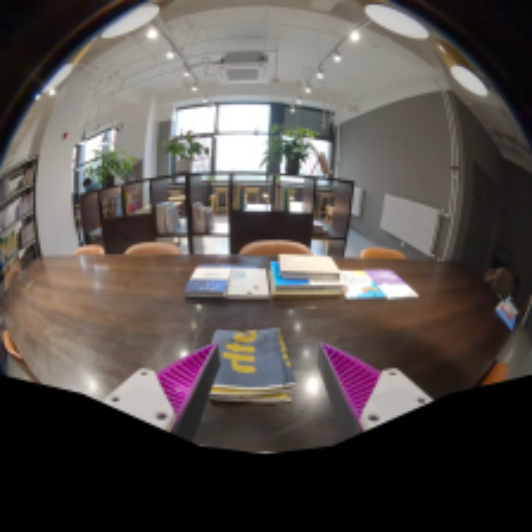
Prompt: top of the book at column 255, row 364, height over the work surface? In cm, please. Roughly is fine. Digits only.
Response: 5

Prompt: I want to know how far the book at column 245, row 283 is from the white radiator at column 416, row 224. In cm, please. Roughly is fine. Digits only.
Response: 303

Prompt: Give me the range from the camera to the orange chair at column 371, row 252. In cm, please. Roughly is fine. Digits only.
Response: 119

